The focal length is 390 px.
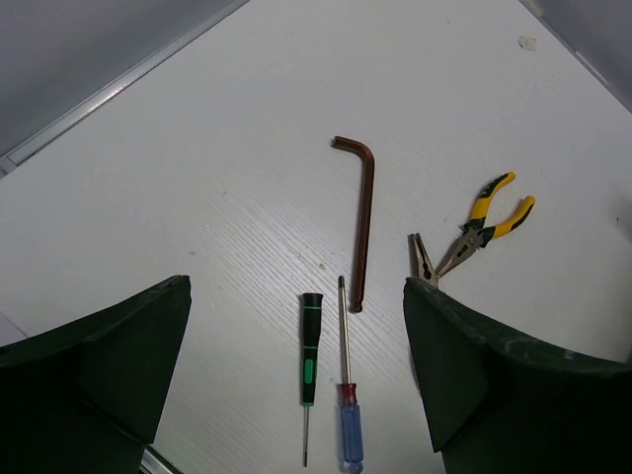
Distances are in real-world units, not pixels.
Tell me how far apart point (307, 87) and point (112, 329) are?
14.83 inches

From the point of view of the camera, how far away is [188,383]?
32.1cm

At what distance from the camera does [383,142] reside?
0.43m

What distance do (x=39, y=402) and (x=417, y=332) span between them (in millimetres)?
104

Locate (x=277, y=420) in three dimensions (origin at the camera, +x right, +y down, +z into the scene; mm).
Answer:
(-26, 155, 332)

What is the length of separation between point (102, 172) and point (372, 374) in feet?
1.01

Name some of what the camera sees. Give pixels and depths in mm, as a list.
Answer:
- blue-and-red-handled screwdriver [349, 424]: 338 mm
- green-and-black screwdriver [309, 351]: 343 mm
- brown L-shaped hex key [365, 222]: 387 mm

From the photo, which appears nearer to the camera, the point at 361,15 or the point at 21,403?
the point at 21,403

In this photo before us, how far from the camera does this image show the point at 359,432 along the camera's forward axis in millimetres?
340

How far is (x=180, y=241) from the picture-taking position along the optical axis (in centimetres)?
34.6

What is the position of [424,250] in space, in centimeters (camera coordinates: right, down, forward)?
(11.9, 1.0, 40.0)

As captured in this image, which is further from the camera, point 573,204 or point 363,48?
point 573,204

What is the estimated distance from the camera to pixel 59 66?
0.35 metres

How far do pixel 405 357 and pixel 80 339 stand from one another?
13.34 inches

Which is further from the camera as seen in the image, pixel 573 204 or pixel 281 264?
pixel 573 204

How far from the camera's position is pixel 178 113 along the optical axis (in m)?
0.37

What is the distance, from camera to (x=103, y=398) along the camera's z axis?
0.290 ft

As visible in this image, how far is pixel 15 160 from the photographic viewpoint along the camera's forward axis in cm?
32.9
